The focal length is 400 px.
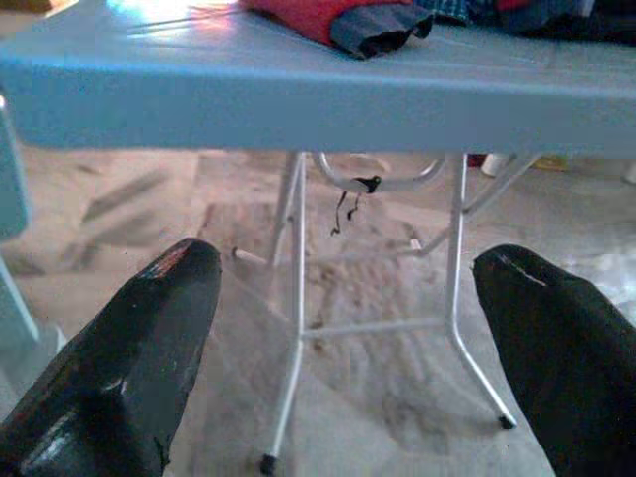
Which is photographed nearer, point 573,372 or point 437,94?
point 573,372

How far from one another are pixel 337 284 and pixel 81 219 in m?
0.775

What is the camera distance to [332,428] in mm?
790

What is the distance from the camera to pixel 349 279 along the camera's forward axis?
42.37 inches

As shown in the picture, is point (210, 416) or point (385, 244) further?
point (385, 244)

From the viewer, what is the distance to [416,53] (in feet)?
0.793

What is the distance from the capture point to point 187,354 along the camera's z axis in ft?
0.249

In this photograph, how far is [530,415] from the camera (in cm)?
7.8

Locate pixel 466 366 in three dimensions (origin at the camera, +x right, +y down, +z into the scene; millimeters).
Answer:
(305, 274, 832)

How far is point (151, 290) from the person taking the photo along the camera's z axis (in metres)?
0.070

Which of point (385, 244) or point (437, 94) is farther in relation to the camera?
point (385, 244)

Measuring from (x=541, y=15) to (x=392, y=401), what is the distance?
28.91 inches

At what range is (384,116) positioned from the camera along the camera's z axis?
208 mm

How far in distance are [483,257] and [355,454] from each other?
2.551ft

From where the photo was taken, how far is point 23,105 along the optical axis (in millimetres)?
173

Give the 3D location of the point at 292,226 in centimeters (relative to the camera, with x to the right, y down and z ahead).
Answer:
(-5.1, -1.5, 74.8)

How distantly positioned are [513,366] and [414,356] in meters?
0.884

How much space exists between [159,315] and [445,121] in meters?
0.193

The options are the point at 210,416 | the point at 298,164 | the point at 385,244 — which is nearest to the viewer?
the point at 298,164

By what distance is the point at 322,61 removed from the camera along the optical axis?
203 mm

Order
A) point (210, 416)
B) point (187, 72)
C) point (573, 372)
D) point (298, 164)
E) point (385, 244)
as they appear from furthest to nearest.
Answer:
point (385, 244) → point (210, 416) → point (298, 164) → point (187, 72) → point (573, 372)

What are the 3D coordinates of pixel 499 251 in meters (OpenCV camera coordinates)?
(0.042, 0.004, 0.094)

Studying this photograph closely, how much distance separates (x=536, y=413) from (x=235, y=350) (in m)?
0.876
